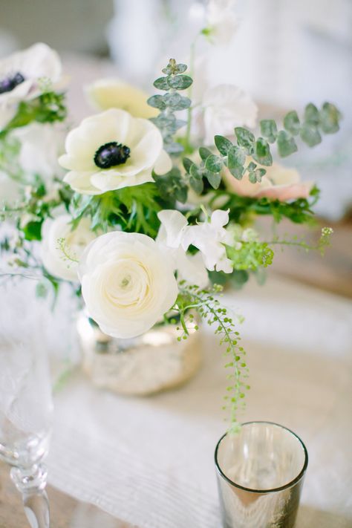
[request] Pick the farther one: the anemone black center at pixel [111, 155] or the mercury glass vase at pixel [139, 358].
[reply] The mercury glass vase
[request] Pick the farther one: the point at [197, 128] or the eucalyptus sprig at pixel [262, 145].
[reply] The point at [197, 128]
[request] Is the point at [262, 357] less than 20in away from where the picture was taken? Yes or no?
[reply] No
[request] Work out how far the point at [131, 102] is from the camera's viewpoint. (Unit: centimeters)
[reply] 68cm
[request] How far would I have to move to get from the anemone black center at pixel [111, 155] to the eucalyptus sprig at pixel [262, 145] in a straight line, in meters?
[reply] 0.11m
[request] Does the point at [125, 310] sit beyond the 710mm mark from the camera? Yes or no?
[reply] No
